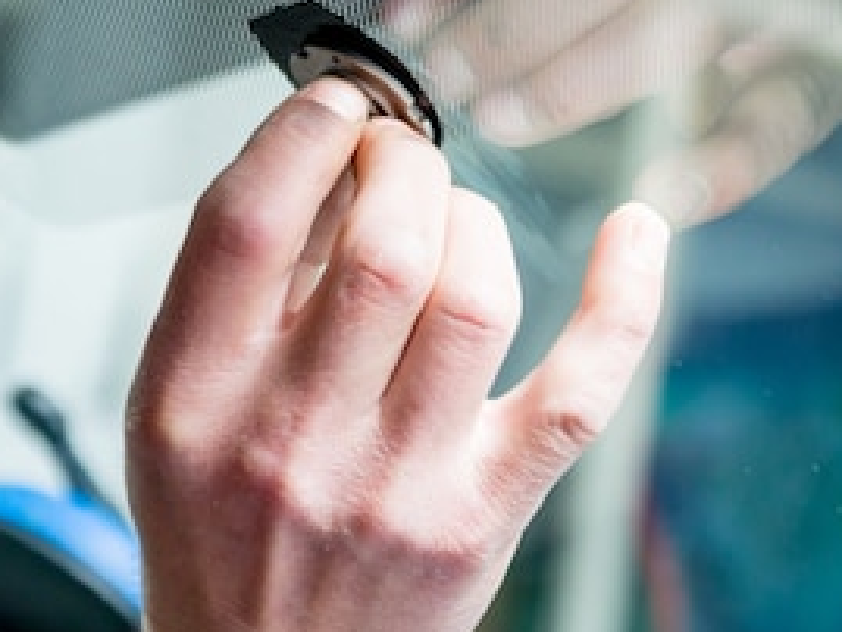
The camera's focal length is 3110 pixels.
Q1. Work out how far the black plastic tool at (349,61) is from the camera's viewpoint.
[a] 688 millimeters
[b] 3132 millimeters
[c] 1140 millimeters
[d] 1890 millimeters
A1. a

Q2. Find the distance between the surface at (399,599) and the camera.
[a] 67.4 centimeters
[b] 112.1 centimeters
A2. a

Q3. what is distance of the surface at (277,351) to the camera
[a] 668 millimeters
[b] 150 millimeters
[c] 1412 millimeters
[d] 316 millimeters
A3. a

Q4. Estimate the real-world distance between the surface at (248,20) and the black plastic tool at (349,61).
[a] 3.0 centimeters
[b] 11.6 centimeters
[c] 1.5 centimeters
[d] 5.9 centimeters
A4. a

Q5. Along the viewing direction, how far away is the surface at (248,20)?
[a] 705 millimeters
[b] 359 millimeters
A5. a

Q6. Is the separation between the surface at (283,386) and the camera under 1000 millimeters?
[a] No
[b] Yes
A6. b

